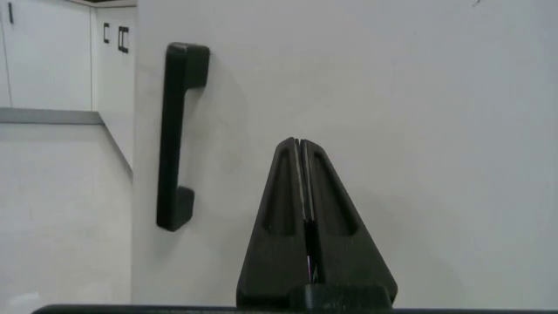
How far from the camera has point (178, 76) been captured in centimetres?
17.4

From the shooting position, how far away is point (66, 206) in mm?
1207

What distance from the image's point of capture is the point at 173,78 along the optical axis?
0.569ft

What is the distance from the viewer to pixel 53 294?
79.0 cm

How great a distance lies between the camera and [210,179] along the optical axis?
21.6cm

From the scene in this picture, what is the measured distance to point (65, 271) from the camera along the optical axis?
0.872 meters

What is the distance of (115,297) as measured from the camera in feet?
2.671

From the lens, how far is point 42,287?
0.806m
